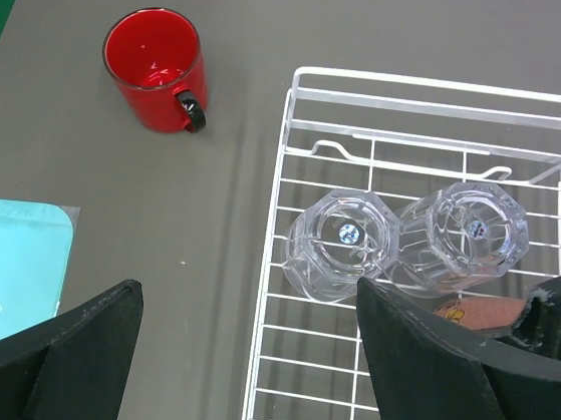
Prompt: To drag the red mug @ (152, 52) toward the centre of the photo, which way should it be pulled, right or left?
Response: Right

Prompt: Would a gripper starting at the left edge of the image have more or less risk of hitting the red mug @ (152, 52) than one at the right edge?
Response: More

